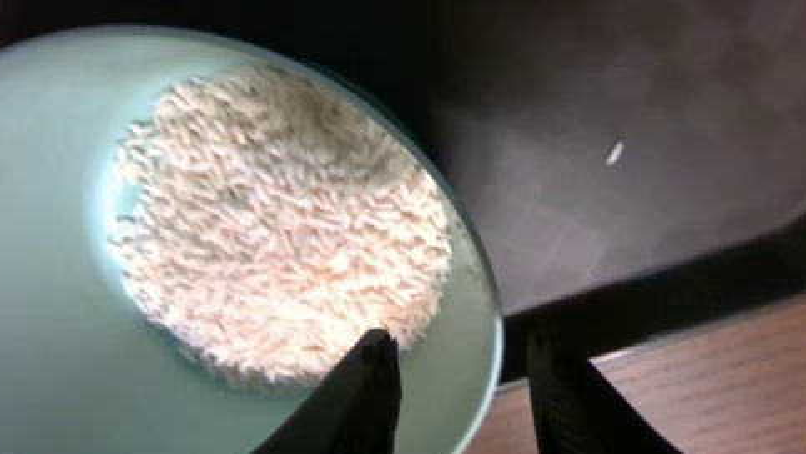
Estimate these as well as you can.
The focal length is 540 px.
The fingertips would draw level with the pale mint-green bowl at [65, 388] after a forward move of 21 mm.
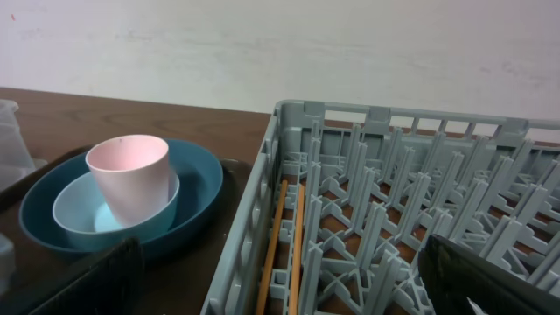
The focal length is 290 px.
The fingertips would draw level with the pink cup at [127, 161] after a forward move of 210 mm.
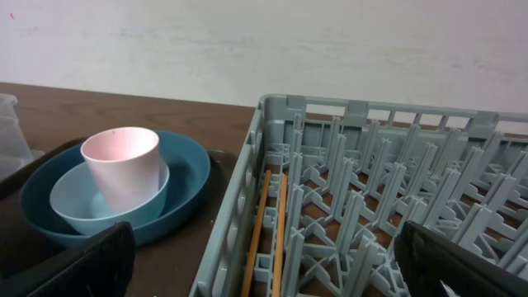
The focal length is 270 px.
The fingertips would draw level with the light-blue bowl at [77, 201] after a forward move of 177 mm.
